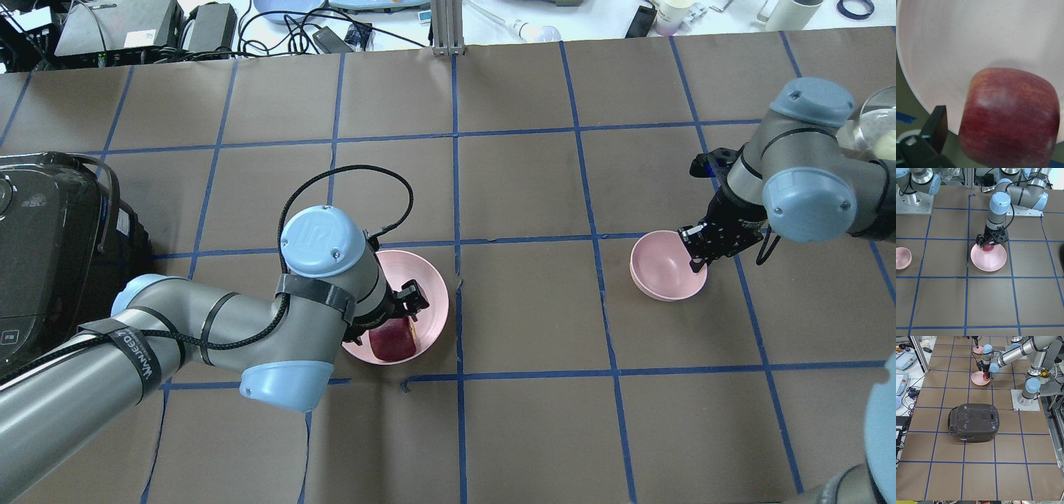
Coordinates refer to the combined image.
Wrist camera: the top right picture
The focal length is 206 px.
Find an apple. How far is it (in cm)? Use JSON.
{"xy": [1010, 115], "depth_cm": 13.0}
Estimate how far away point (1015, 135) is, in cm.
13.0
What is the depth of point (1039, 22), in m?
0.180
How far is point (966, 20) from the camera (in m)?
0.176
